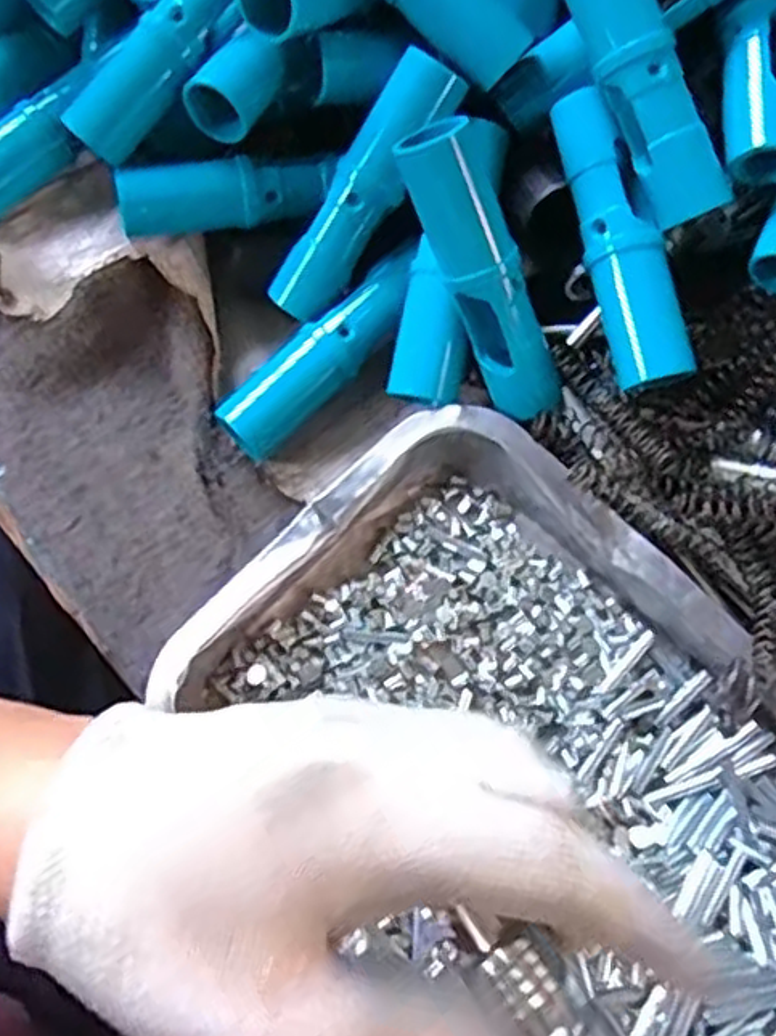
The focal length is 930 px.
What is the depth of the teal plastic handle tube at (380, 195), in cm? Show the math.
Edges: (442, 63), (289, 317)
True size ≈ 12.7 cm
Apparent size = √((442 - 289)² + (317 - 63)²) = 297 px
Depth = focal length × true size / apparent size = 930 × 12.7 / 297 = 39.8 cm
